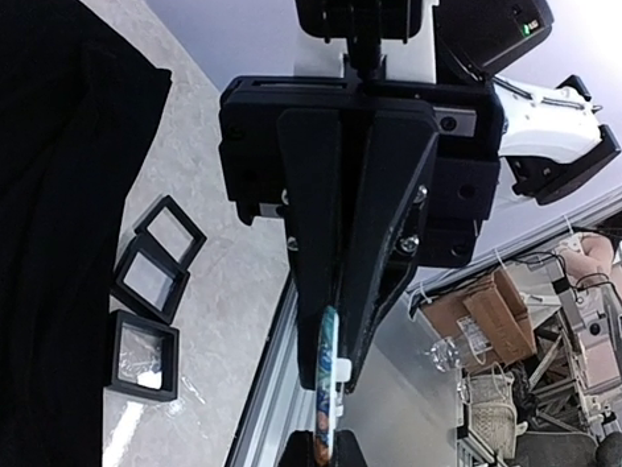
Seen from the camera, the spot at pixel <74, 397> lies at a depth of three hundred thirteen millimetres.
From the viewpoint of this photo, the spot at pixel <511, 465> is nine hundred seventy-seven millimetres away.
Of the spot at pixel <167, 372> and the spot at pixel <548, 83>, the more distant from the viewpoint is the spot at pixel <548, 83>.
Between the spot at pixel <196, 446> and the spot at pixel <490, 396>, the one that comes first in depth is the spot at pixel <196, 446>.
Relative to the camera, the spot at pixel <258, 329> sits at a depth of five hundred forty-five millimetres.
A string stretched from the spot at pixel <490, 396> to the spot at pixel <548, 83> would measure nine hundred eighty millimetres.
